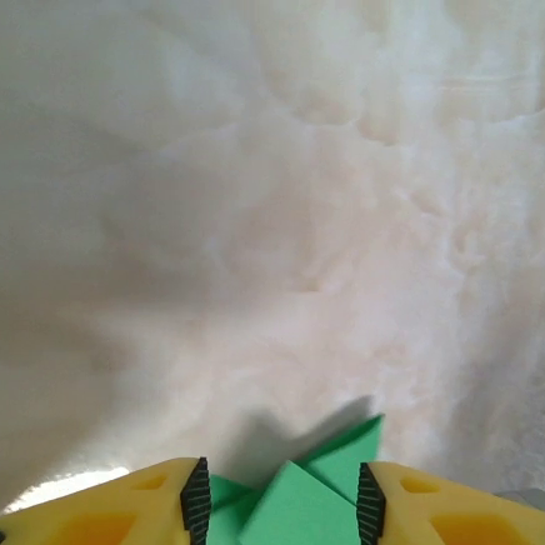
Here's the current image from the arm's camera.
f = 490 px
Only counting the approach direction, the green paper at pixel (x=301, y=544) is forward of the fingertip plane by 39 millimeters.
